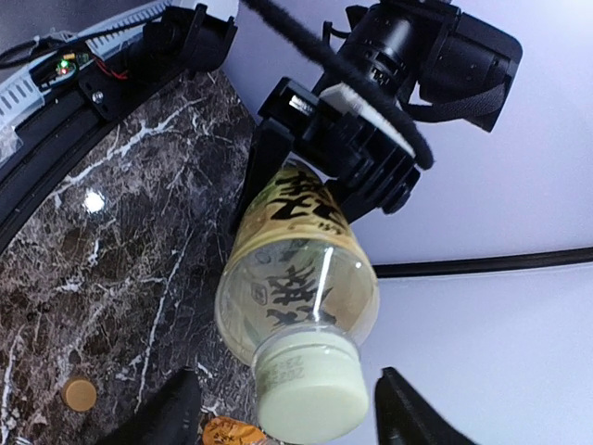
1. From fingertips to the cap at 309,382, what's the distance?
approximately 31mm
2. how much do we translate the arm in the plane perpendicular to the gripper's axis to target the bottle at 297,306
right by 3mm, up by 24mm
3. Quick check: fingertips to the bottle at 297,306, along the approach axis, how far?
approximately 12mm
